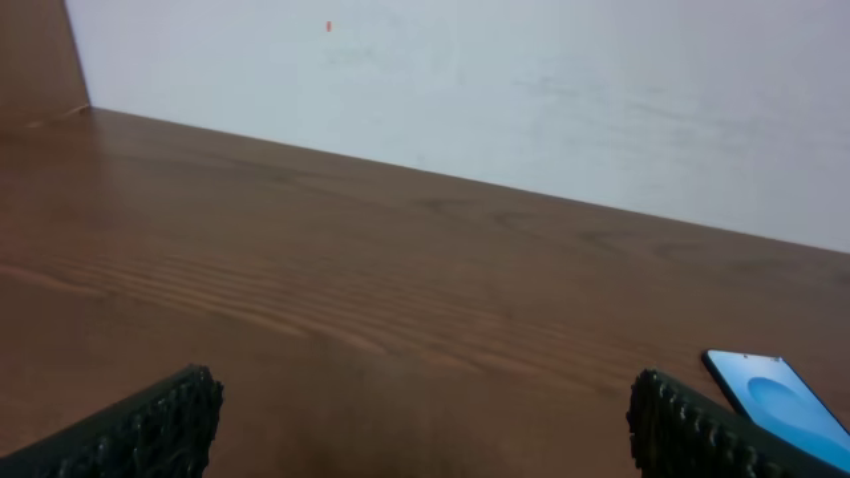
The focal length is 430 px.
the phone distance from fingertips (centimetres):
36.8
